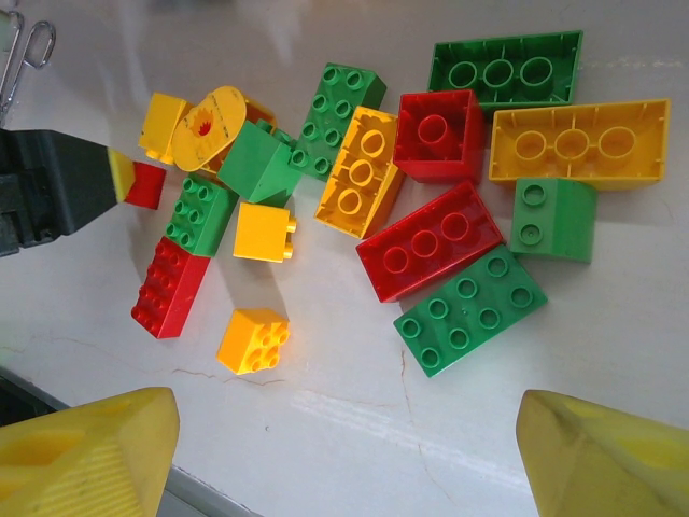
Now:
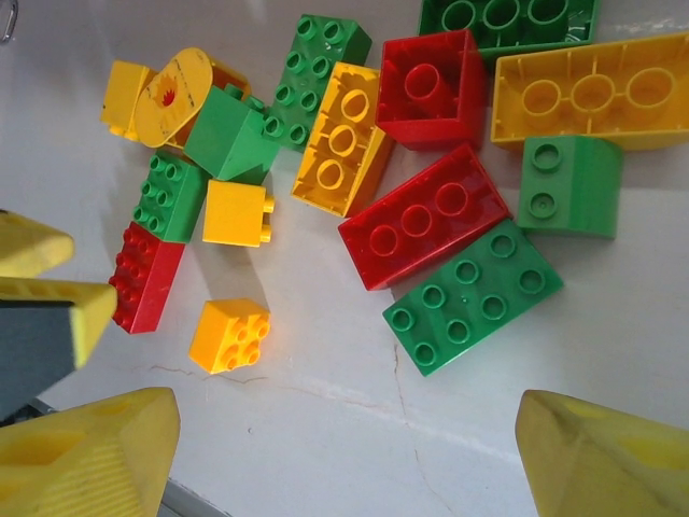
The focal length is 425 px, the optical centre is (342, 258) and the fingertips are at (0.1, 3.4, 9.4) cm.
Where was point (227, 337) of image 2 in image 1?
[253, 342]
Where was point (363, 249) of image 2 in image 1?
[377, 266]
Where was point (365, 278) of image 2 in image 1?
[379, 292]
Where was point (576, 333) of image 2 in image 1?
[558, 342]
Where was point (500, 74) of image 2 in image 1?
[496, 125]
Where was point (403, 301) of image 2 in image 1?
[411, 312]
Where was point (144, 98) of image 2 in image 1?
[182, 127]
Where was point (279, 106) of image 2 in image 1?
[305, 140]
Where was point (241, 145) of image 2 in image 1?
[270, 173]
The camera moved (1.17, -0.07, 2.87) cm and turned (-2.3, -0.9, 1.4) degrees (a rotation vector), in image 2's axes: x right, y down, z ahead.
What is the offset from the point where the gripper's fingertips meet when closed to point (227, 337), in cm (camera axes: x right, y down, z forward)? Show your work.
Match in image 1: (253, 342)
Lens distortion: small
Corrected for the turn = (253, 342) rotated by (2.3, 0.9, -1.4) degrees = (262, 326)
Shift in x = 262 - 227 = 35 px
Pixels from centre = 262 - 342 = -80 px
Depth = (focal length × move right - pixels from centre × move ahead) / shift = (425 × 1.17 - (-80) × 2.87) / 35 = (497.25 - (-229.6)) / 35 = 726.85 / 35 = 20.8 cm
Right of the camera = (x - centre x) × depth / focal length = (227 - 342) × 20.8 / 425 = -5.6 cm
Down from the camera = (y - centre y) × depth / focal length = (337 - 258) × 20.8 / 425 = 3.9 cm
Offset = (right, down, depth) - fingertips = (-5.6, 3.9, 20.8) - (0.1, 3.4, 9.4) = (-5.7, 0.5, 11.4) cm
Between the fingers? no
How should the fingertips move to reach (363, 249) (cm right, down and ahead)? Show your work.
Match in image 1: (377, 266)
Lens distortion: small
Corrected for the turn = (377, 266) rotated by (2.3, 0.9, -1.4) degrees = (384, 248)
Shift in x = 384 - 363 = 21 px
Pixels from centre = 384 - 342 = 42 px
Depth = (focal length × move right - pixels from centre × move ahead) / shift = (425 × 1.17 - 42 × 2.87) / 21 = (497.25 - 120.54) / 21 = 376.71 / 21 = 17.9 cm
Right of the camera = (x - centre x) × depth / focal length = (363 - 342) × 17.9 / 425 = 0.9 cm
Down from the camera = (y - centre y) × depth / focal length = (249 - 258) × 17.9 / 425 = -0.4 cm
Offset = (right, down, depth) - fingertips = (0.9, -0.4, 17.9) - (0.1, 3.4, 9.4) = (0.8, -3.8, 8.5) cm
Between the fingers? no
